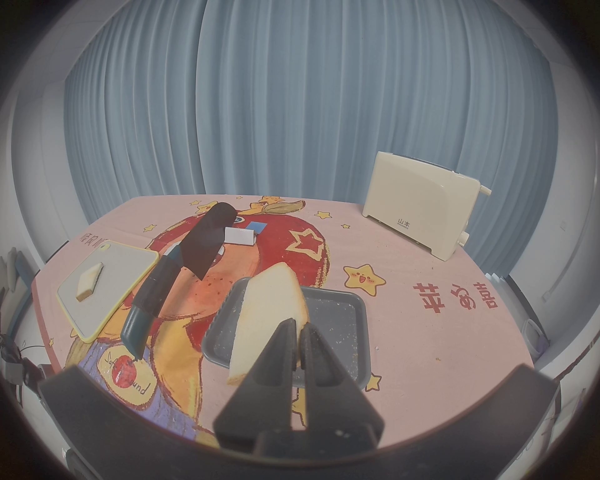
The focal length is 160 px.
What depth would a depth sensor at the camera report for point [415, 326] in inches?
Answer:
6.1 inches
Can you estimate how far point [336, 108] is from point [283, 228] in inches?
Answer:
29.8 inches
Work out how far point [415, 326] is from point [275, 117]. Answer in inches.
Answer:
38.6 inches
